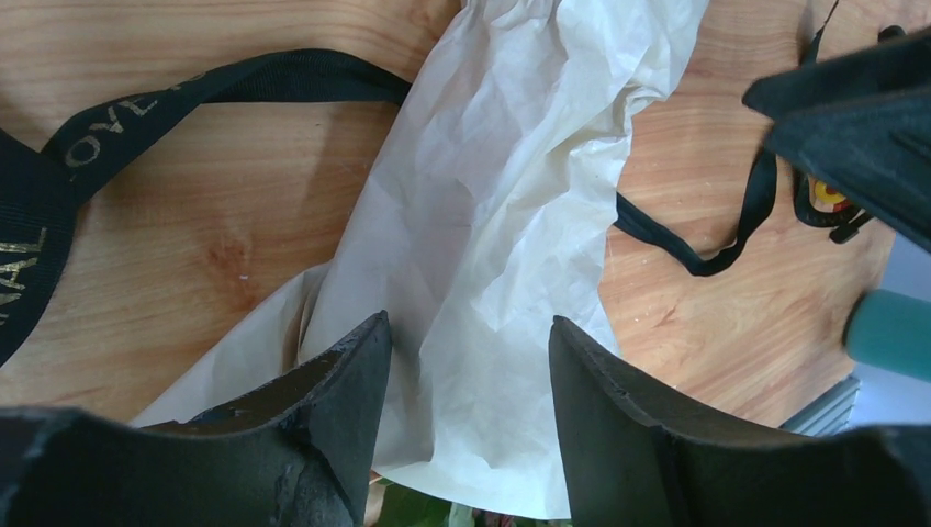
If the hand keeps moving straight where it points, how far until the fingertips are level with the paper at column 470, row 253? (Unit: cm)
About 1.4 centimetres along the axis.
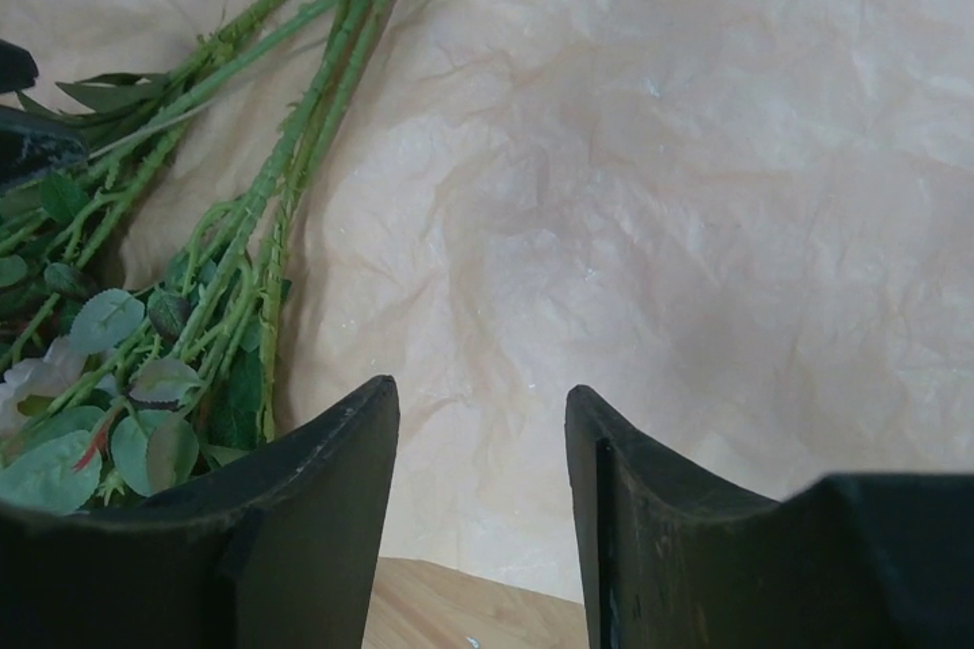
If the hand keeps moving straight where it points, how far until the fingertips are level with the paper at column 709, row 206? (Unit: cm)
About 8.5 centimetres along the axis.
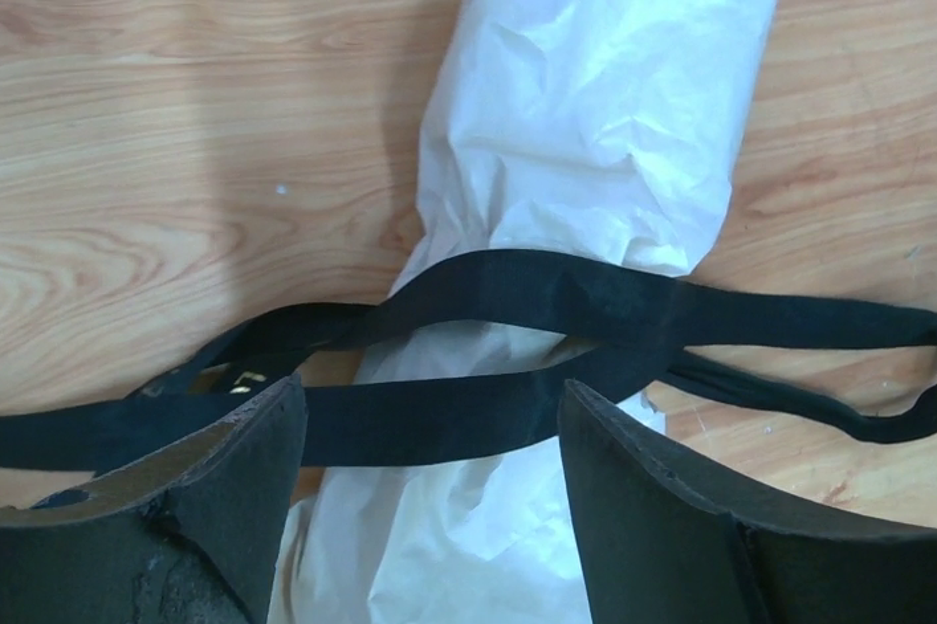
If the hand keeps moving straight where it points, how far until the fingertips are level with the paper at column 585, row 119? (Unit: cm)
About 8.7 centimetres along the axis.
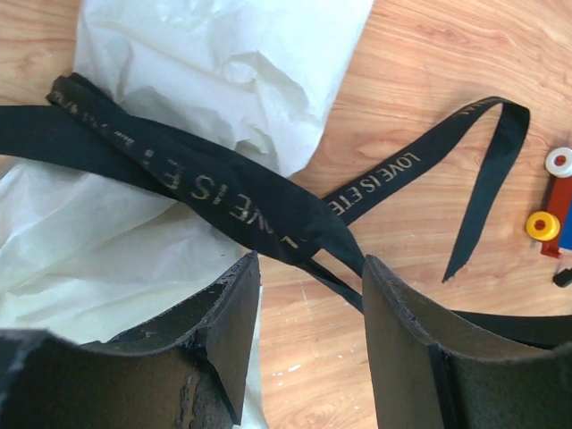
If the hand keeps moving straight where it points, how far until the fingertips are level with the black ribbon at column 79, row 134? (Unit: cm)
About 3.6 centimetres along the axis.
